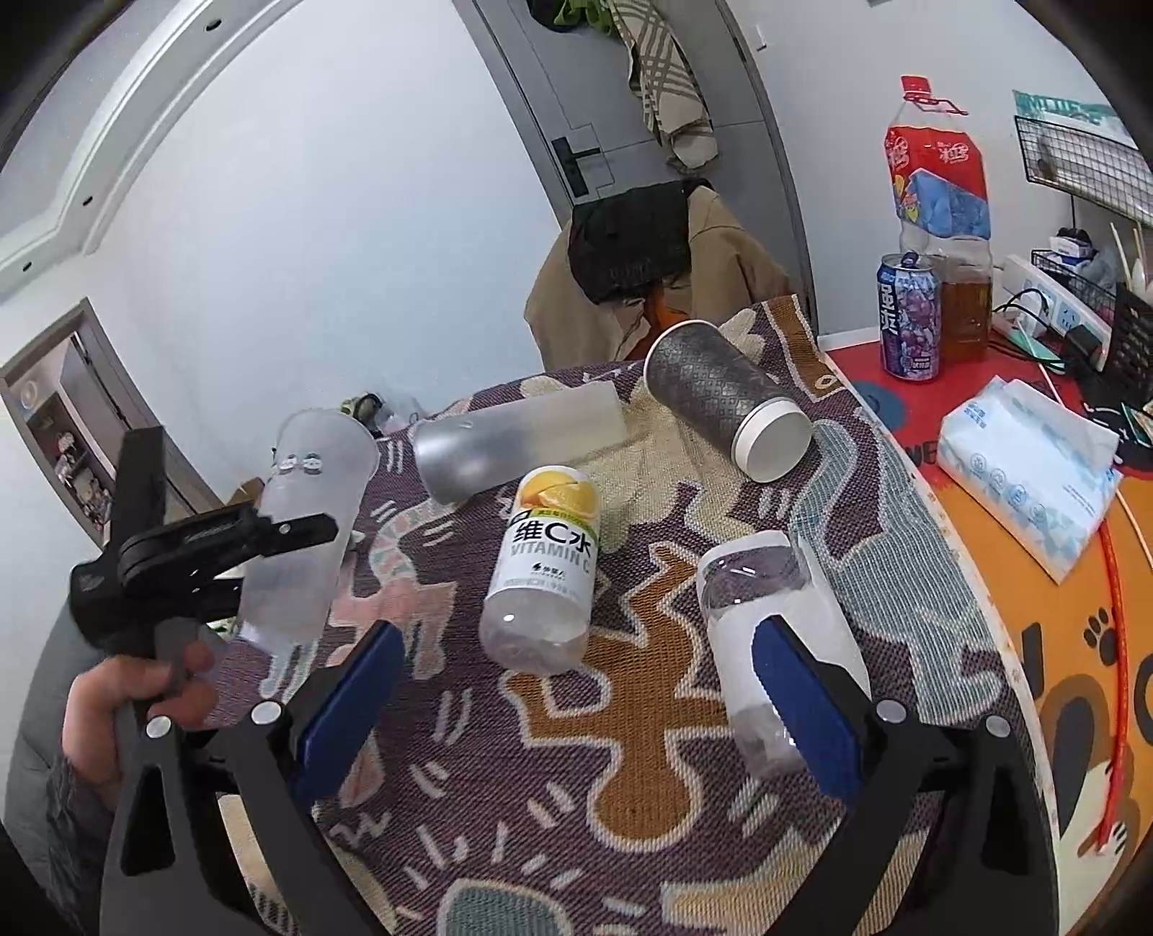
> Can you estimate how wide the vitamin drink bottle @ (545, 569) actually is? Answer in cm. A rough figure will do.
6
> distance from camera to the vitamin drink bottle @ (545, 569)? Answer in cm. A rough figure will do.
25
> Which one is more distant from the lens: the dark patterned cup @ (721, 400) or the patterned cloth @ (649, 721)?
dark patterned cup
